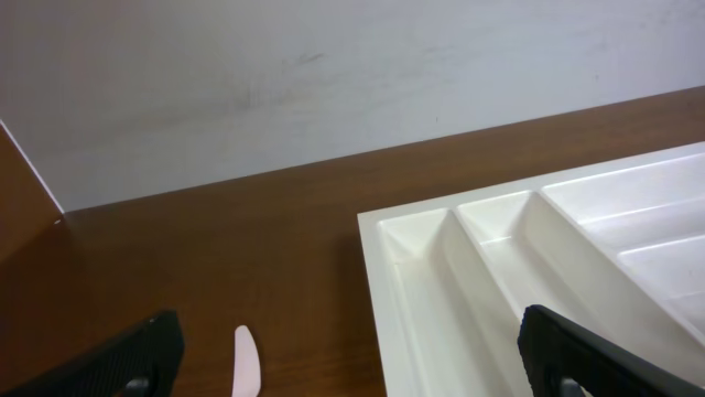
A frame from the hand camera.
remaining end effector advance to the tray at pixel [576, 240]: 17.0 centimetres
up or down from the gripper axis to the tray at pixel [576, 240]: down
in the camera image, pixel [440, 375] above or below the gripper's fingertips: below
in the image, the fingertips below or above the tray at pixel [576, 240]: below
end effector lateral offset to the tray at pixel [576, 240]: right: 17.8 centimetres
